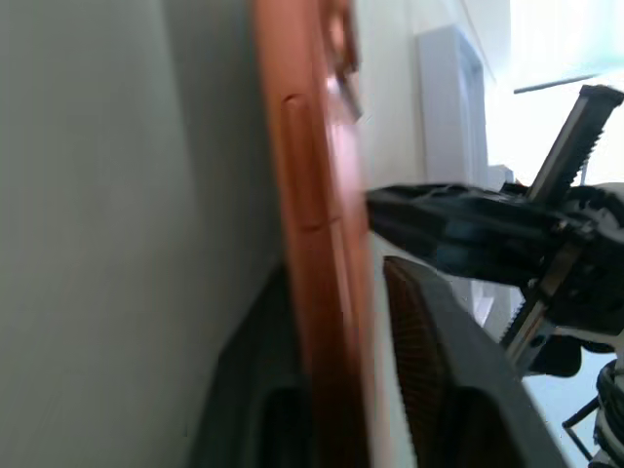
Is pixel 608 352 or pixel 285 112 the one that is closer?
pixel 285 112

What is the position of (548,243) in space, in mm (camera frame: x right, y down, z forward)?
(86, 3, 140)

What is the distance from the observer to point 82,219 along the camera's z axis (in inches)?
2.45

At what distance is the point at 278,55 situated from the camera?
0.195ft

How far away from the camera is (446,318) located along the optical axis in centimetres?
6.8

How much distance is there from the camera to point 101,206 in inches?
2.54

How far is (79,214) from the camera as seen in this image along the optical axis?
0.203 ft

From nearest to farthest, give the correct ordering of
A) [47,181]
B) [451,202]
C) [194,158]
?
[47,181] < [194,158] < [451,202]

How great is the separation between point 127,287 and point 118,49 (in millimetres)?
42

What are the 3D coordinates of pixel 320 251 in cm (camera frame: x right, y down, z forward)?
(0.1, 0.3, 6.1)

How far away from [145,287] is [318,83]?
1.84 inches

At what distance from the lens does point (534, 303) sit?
0.149m

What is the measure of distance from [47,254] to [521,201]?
153 millimetres

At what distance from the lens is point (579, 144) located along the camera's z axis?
150 millimetres

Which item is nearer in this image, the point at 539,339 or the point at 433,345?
the point at 433,345

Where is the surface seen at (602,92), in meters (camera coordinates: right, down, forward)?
(0.109, -0.054, 0.145)

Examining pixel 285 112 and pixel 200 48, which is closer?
pixel 285 112

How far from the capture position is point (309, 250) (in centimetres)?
6.1

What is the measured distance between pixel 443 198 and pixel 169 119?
0.315ft

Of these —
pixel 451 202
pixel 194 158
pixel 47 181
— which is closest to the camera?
pixel 47 181

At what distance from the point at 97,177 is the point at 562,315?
0.153 metres

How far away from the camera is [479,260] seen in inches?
5.70

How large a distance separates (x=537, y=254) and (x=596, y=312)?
0.027 meters
